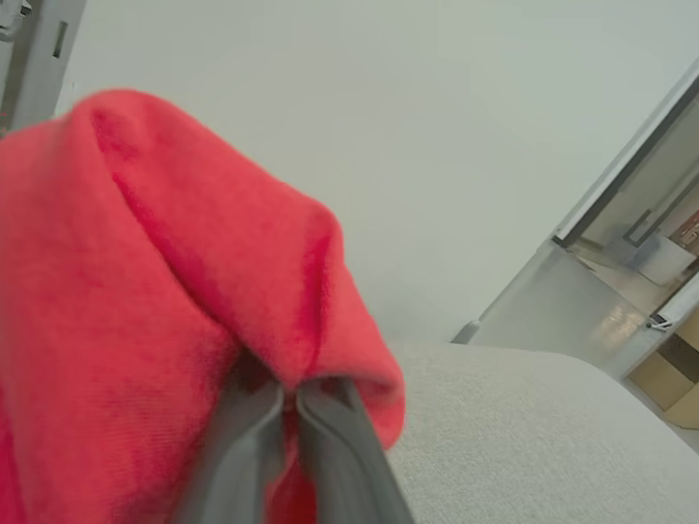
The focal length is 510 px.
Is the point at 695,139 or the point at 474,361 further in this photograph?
the point at 695,139

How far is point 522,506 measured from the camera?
17.33 inches

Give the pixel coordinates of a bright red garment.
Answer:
(105, 351)

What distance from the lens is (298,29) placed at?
599mm

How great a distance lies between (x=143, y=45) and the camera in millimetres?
521

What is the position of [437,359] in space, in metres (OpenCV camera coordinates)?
(0.100, 0.114, 0.606)

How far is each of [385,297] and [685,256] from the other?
4120 millimetres

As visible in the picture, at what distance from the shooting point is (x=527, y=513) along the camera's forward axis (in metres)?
0.436

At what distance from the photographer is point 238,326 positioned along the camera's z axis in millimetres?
90

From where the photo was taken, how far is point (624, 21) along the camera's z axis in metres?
0.862

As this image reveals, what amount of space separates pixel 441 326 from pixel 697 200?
4.074 metres

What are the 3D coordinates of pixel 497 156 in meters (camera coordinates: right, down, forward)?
(0.244, -0.175, 0.911)

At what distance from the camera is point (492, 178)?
0.941 metres

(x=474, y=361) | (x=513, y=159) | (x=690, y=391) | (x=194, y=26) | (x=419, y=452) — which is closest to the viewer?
(x=419, y=452)

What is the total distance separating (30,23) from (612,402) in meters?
0.879

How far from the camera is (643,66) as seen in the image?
95.6cm

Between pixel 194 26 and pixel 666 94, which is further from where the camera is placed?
pixel 666 94

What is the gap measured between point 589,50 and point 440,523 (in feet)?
2.551
